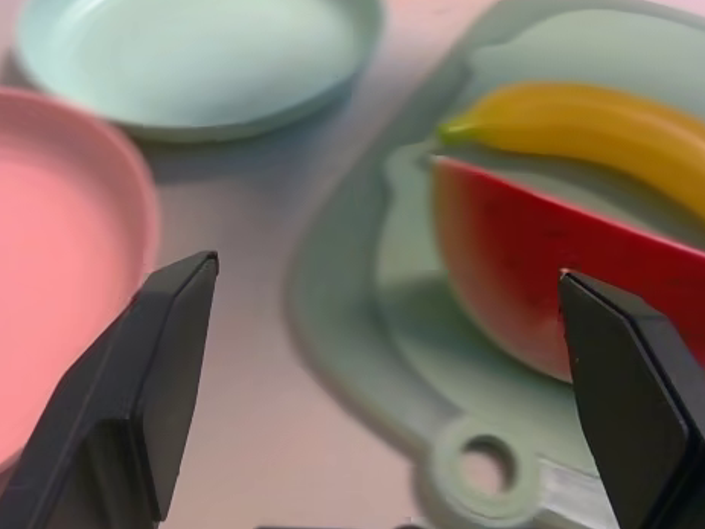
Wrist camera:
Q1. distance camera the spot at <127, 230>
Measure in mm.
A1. 252 mm

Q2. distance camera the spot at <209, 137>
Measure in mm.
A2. 277 mm

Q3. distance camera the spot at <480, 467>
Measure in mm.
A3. 204 mm

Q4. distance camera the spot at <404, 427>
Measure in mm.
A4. 213 mm

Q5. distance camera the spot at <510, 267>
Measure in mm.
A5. 192 mm

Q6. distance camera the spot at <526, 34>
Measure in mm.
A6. 361 mm

